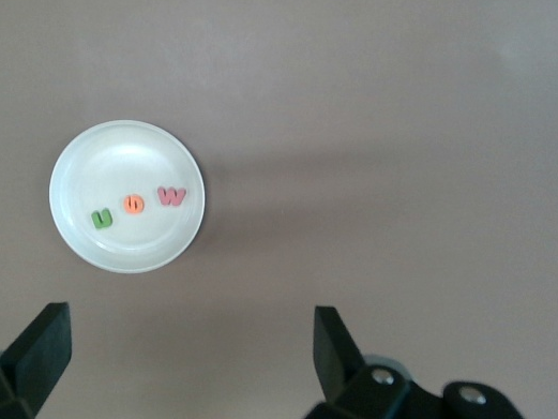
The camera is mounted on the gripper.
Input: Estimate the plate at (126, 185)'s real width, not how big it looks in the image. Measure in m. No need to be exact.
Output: 0.20
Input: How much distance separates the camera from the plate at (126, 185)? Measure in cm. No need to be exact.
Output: 55
